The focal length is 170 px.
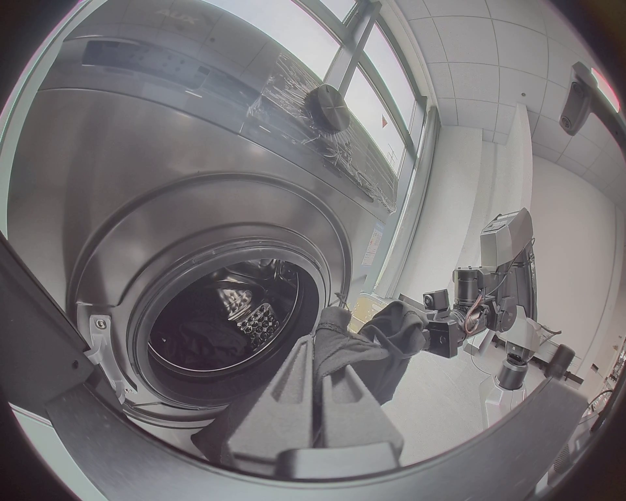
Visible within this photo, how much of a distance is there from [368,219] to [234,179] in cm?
25.8

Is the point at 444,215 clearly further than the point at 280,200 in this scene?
Yes

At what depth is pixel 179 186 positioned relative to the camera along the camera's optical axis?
10.8 centimetres

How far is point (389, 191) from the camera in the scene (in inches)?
13.48

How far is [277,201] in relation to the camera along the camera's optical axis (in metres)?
0.180

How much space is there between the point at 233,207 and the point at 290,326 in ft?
1.025

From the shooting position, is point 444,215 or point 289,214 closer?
point 289,214

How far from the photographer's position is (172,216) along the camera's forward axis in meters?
0.114

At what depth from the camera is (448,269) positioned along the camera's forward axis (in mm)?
1774

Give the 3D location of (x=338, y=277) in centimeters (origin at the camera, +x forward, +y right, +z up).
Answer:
(32.9, 5.1, -5.3)

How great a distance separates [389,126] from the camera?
138.6 centimetres

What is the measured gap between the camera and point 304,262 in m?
0.243

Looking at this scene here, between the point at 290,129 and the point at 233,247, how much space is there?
0.131 metres

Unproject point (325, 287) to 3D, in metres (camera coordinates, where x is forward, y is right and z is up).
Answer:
(0.303, 0.023, -0.067)

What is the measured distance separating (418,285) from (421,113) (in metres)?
2.368

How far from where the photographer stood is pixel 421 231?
1991 mm

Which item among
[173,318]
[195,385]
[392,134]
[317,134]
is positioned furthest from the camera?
[392,134]

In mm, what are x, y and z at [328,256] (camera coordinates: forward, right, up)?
(284, 27, -11)

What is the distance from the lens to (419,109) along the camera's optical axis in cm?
162.2

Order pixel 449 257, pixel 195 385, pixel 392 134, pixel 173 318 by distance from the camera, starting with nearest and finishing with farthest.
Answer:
1. pixel 195 385
2. pixel 173 318
3. pixel 392 134
4. pixel 449 257

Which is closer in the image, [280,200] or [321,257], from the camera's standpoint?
[280,200]

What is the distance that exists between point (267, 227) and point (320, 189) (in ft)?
0.273

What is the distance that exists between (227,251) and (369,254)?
31.5 centimetres
